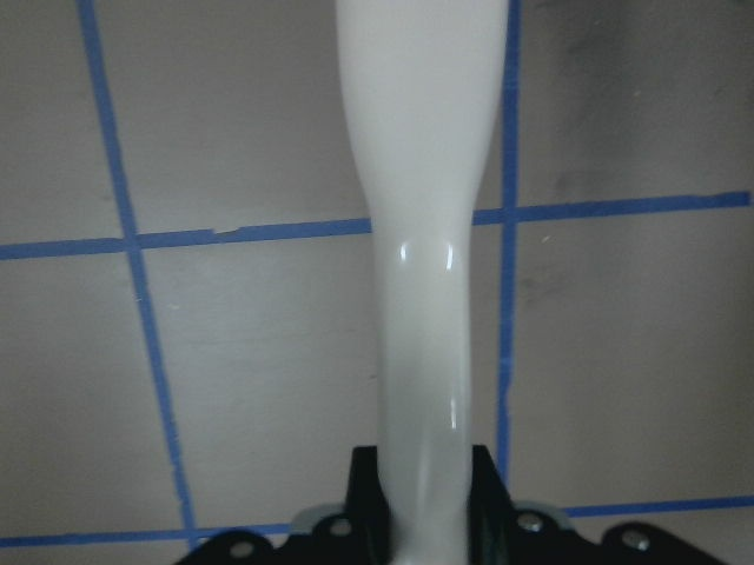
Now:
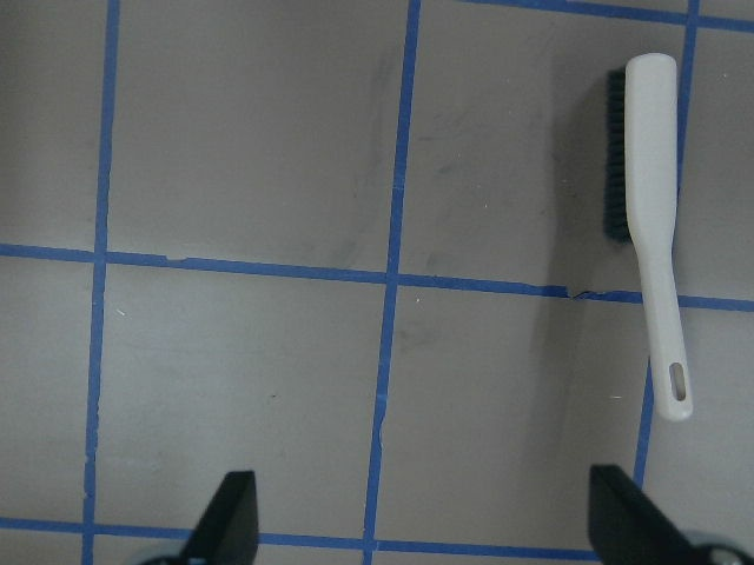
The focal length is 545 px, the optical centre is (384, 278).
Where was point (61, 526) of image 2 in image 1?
[165, 535]
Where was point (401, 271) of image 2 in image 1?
[521, 203]
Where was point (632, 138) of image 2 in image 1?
out of view
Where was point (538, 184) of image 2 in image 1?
[712, 50]
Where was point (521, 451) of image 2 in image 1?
[686, 402]
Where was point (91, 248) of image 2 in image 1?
[118, 234]
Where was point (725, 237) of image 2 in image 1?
out of view
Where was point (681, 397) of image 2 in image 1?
out of view
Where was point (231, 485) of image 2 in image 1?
on the gripper
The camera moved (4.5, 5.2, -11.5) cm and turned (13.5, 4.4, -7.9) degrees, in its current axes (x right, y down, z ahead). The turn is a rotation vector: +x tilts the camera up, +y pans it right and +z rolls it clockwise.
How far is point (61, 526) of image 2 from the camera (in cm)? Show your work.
Match in image 1: (165, 535)
Lens distortion: small
Corrected for the turn = (165, 535) rotated by (-13.5, -4.4, 7.9) degrees = (25, 685)
Disparity in y = 685 - 526 = 159 px
Pixels from centre = 685 - 278 = 407 px
Depth = (focal length * move down - pixels from centre * move ahead) / disparity = (545 * 5.2 - 407 * (-11.5)) / 159 = (2834 - (-4680.5)) / 159 = 7514.5 / 159 = 47.3 cm
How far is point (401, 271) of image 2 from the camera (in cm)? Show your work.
Match in image 1: (521, 203)
Lens distortion: small
Corrected for the turn = (521, 203) rotated by (-13.5, -4.4, 7.9) degrees = (477, 348)
Disparity in y = 348 - 271 = 77 px
Pixels from centre = 348 - 278 = 70 px
Depth = (focal length * move down - pixels from centre * move ahead) / disparity = (545 * 5.2 - 70 * (-11.5)) / 77 = (2834 - (-805)) / 77 = 3639 / 77 = 47.3 cm
